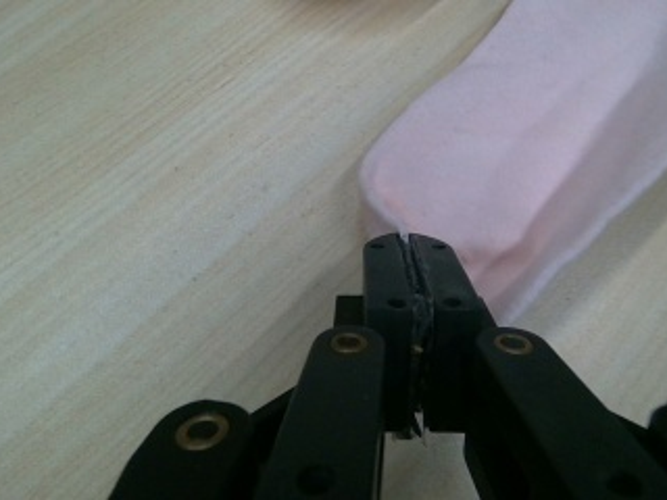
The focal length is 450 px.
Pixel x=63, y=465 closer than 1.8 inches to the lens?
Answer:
no
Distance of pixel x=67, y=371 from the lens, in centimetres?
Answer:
11.1 centimetres
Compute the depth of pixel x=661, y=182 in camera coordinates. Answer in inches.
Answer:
4.9 inches
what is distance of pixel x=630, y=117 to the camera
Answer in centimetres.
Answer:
12.8 centimetres
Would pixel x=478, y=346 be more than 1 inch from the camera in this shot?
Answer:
yes
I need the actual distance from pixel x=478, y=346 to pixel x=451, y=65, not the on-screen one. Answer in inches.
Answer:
3.9 inches
